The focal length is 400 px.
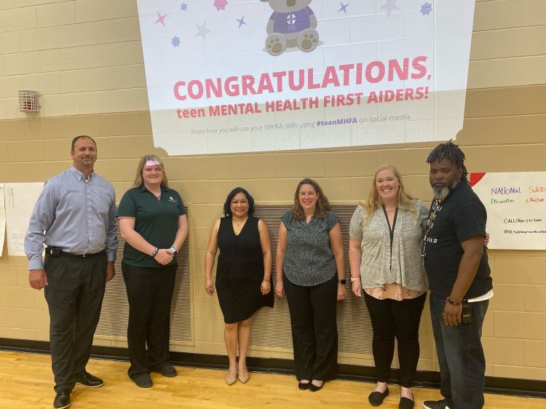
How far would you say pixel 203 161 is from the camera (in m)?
3.16

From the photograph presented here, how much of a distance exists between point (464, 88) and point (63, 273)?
292cm

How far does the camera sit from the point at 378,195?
259cm

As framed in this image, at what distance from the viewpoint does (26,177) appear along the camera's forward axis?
11.5 feet

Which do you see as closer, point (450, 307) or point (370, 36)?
point (450, 307)

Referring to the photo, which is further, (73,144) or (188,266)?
(188,266)

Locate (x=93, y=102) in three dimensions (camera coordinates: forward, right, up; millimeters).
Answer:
(3330, -1484, 840)

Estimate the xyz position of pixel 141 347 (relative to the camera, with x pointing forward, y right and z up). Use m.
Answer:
(2.95, -0.96, -1.05)

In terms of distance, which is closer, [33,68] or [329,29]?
[329,29]

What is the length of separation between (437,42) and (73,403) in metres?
3.43

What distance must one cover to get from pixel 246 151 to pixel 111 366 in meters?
2.04

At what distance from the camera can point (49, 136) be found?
3.43 meters

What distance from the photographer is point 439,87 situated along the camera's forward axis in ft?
8.93

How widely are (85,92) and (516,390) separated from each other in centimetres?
393

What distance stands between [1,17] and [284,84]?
8.35 feet

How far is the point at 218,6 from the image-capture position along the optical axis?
9.93ft

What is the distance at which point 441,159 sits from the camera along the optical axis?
82.0 inches

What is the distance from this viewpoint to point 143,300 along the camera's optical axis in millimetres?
2889

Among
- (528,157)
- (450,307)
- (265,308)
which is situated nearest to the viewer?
(450,307)

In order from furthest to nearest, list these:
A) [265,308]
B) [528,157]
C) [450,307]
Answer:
1. [265,308]
2. [528,157]
3. [450,307]

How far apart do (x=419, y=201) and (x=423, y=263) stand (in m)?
0.40

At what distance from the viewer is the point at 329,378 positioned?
2.90m

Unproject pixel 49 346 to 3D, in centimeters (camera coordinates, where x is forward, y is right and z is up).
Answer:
(352, -196, -124)
